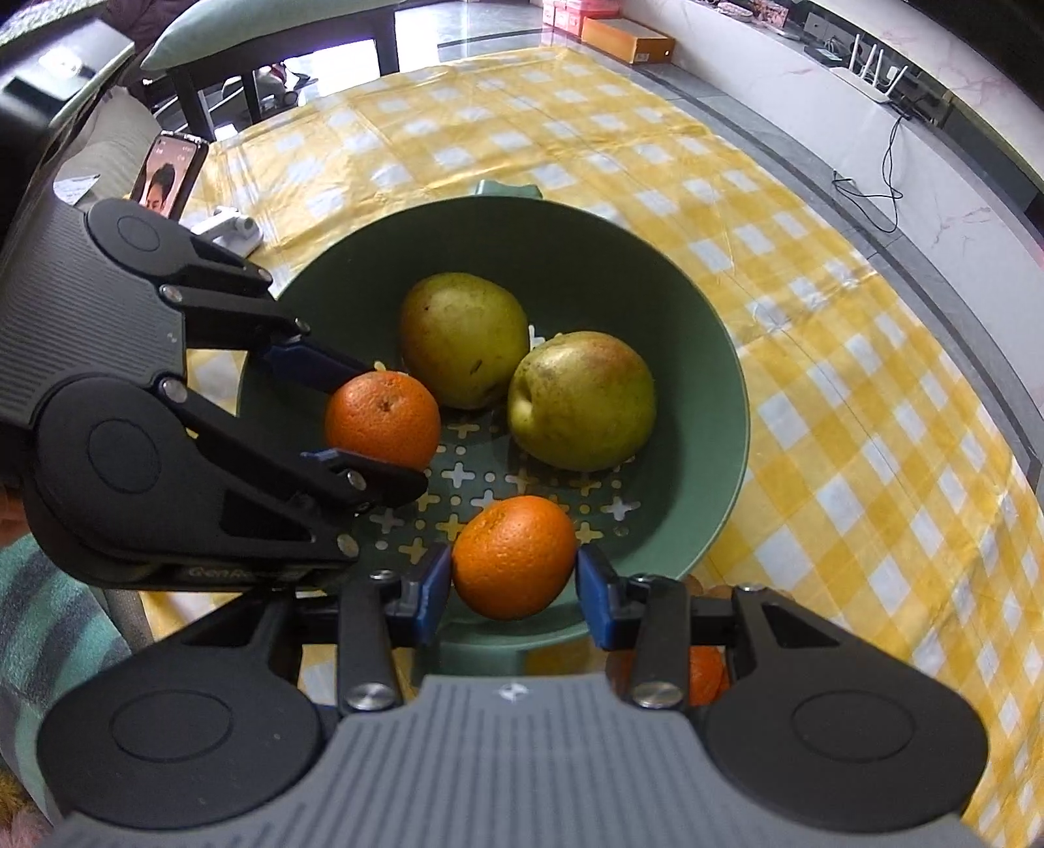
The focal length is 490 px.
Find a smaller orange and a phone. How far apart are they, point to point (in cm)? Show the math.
Smaller orange: pixel (382, 416), depth ≈ 17.7 cm
Phone: pixel (175, 157), depth ≈ 21.5 cm
Difference in the image plane ≈ 23.6 cm
Depth difference = 21.5 - 17.7 = 3.8 cm
Straight-line distance = √(difference in the image plane² + depth difference²) = √(23.6² + 3.8²) = 23.9 cm
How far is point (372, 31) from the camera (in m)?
0.582
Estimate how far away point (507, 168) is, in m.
0.357
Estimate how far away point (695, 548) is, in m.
0.151
